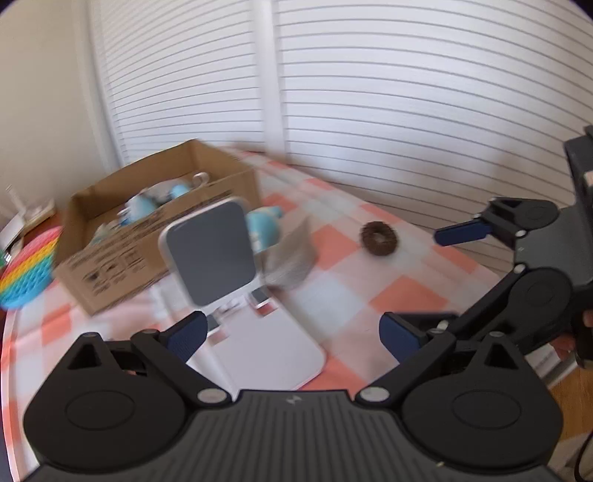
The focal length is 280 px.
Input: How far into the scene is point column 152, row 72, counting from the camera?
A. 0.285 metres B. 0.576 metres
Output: B
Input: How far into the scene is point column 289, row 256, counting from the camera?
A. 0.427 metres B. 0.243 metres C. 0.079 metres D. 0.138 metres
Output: B
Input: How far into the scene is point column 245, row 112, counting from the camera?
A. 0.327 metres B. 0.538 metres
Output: B
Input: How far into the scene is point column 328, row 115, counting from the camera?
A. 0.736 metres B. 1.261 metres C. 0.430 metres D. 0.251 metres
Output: C
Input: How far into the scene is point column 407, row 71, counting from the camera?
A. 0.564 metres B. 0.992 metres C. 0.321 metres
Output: C
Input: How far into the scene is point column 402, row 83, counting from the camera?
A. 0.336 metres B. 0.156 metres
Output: A
